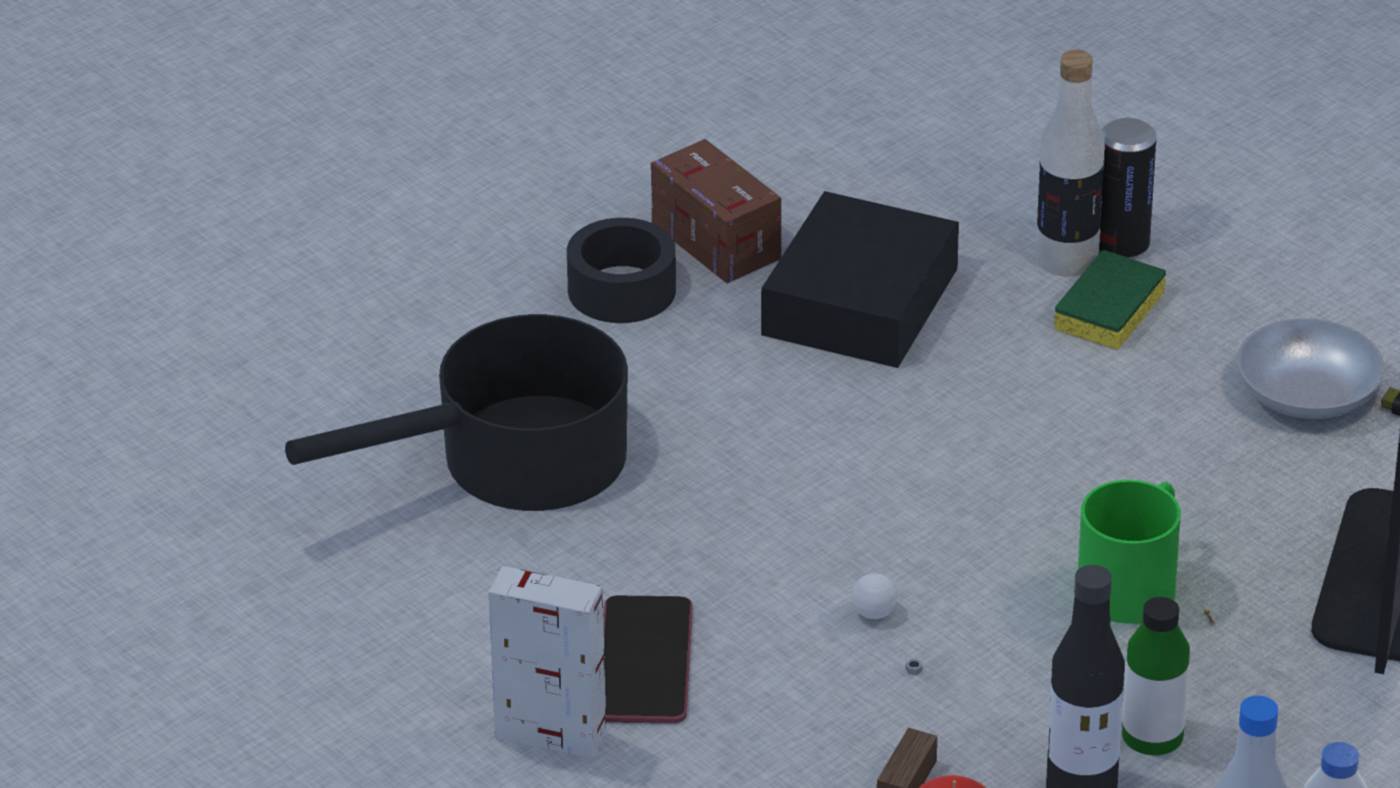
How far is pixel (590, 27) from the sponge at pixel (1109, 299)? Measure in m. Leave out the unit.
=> 0.70
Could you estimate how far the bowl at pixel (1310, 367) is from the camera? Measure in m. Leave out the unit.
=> 4.55
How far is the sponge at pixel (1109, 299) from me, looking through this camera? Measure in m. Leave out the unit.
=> 4.60
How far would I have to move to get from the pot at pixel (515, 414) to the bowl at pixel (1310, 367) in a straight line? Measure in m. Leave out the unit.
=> 0.74
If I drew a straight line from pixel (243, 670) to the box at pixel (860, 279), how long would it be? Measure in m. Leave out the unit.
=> 0.73
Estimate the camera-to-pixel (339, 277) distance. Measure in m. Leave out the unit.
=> 4.68
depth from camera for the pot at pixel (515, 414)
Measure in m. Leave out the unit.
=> 4.51
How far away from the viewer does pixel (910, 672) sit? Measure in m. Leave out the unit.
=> 4.23
